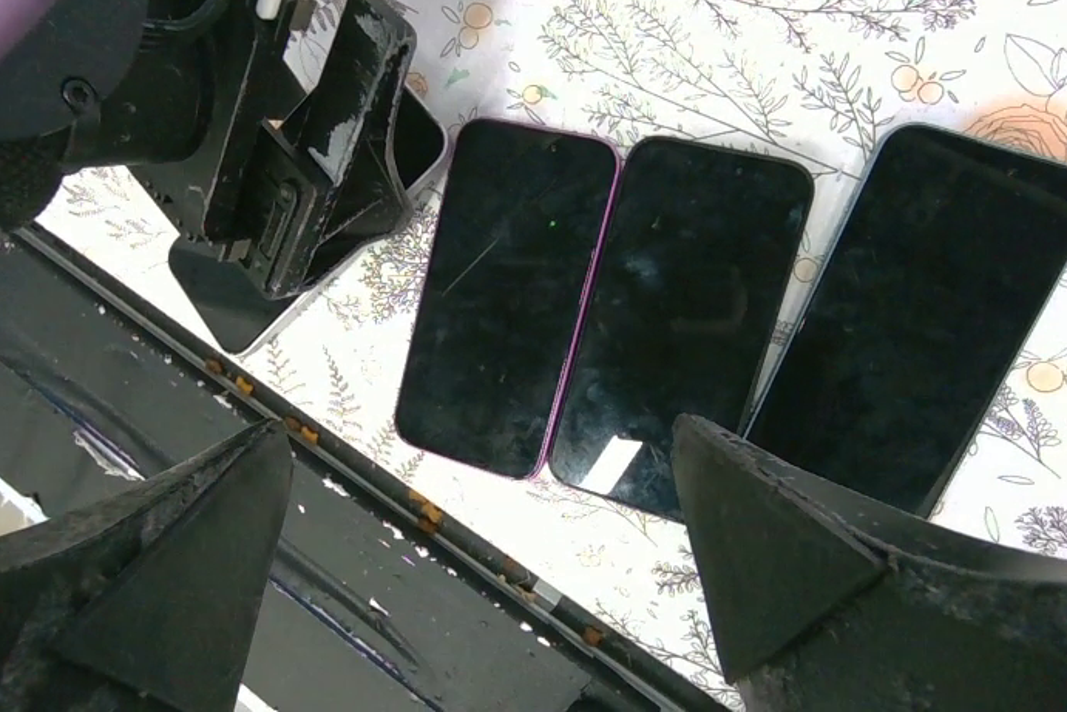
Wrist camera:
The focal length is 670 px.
**distance camera the dark phone @ (712, 203)
Use a full sentence.**
From the lens, the dark phone @ (712, 203) is about 25.7 cm away.

**Do you know how wide the dark phone @ (712, 203) is? Use a full sentence.**
Measured across, the dark phone @ (712, 203) comes to 7.0 cm.

**What size is the dark phone @ (712, 203) along its longest edge? Use a full sentence.**
The estimate for the length of the dark phone @ (712, 203) is 14.5 cm.

